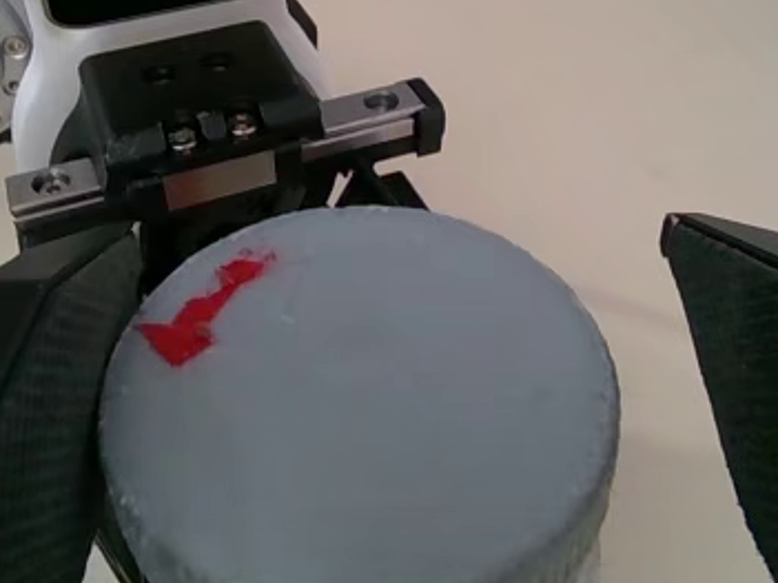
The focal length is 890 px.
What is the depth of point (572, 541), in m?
0.071
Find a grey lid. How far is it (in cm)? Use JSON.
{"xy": [353, 397], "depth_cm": 8.0}
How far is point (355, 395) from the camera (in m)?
0.080
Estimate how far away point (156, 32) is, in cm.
15.6
